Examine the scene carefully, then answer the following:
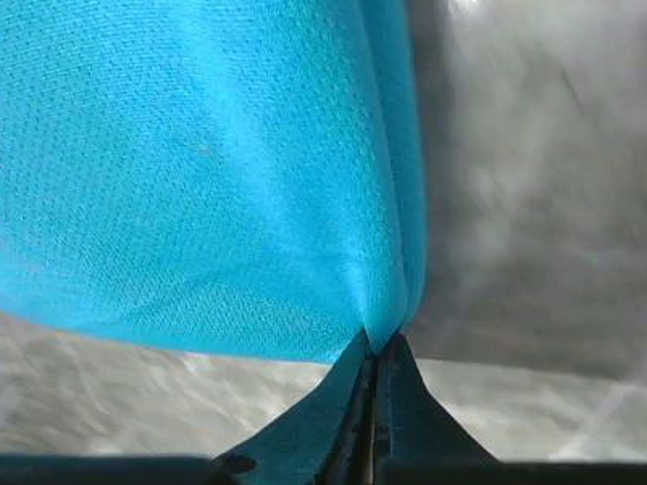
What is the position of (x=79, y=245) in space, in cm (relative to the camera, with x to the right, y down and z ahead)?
(-5.5, 0.1, 15.2)

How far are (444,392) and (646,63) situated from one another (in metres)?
0.096

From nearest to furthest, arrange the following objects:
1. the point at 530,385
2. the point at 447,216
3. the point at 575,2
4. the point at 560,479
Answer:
the point at 560,479, the point at 575,2, the point at 447,216, the point at 530,385

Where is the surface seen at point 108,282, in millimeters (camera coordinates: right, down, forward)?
(-51, 10, 160)

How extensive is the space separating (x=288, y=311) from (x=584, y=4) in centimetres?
9.1

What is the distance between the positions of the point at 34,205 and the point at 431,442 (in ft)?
0.343

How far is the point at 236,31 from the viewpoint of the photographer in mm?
97

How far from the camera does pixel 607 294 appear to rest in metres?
0.113

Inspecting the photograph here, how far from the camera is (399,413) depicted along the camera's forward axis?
93mm

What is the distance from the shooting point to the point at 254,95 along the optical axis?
10.5 cm

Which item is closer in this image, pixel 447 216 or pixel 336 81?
pixel 336 81

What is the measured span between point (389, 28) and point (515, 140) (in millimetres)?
27

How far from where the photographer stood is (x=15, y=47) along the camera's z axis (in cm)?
11.7

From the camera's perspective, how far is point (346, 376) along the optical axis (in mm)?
113

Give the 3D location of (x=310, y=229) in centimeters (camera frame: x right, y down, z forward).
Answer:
(-0.2, -0.2, 12.2)

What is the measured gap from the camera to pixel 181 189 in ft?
0.423

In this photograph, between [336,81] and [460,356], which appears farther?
[460,356]

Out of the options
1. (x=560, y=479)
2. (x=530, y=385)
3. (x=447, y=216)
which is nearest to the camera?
(x=560, y=479)

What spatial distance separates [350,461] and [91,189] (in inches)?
3.39

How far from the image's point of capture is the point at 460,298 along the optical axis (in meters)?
0.131

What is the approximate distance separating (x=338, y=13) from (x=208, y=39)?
2.2cm

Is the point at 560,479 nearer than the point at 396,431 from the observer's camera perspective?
Yes

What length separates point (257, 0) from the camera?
9.2 cm
